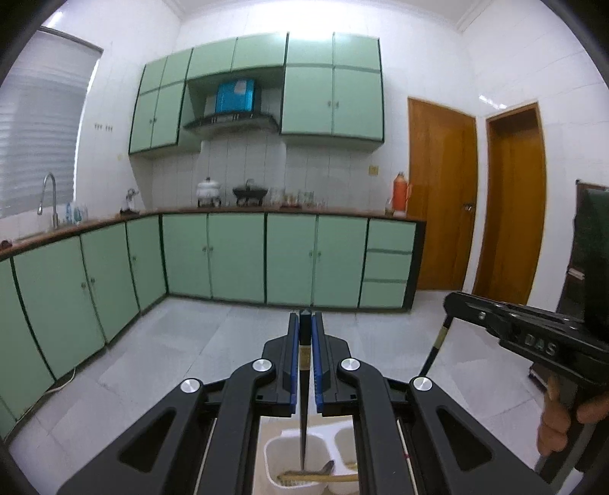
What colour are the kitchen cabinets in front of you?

The cabinets are light green.

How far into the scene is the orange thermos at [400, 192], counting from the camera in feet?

5 ft

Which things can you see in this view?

I can see cupboards, a stove hood, pots, glasses, a flask, a tap, a window with a blind, wooden doors, a compartmented container with utensils, a hand and black grippers.

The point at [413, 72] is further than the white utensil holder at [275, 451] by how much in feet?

5 ft

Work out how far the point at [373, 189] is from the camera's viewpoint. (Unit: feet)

7 ft

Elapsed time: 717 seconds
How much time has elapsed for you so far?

So far, 717 seconds have elapsed.

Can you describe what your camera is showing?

A black gripper holds a dark, thin object upright over a compartmented container in a tiled kitchen with fitted cupboards, while a hand holds another black device at the right.

